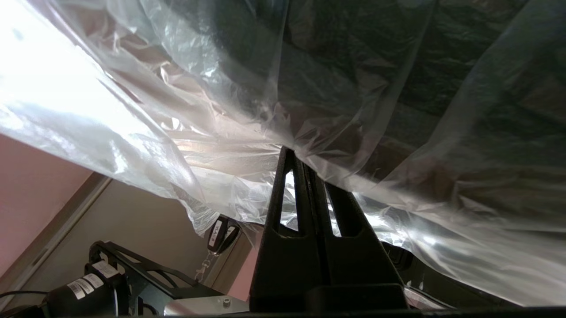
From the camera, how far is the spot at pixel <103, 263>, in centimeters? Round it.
47
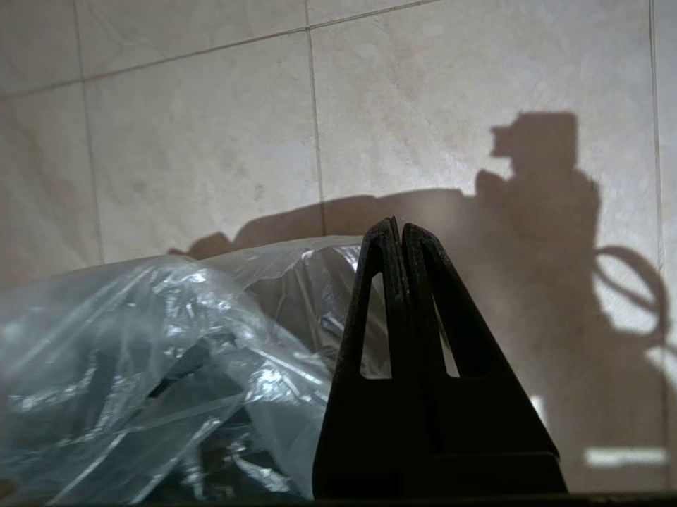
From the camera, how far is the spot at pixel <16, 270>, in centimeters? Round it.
62
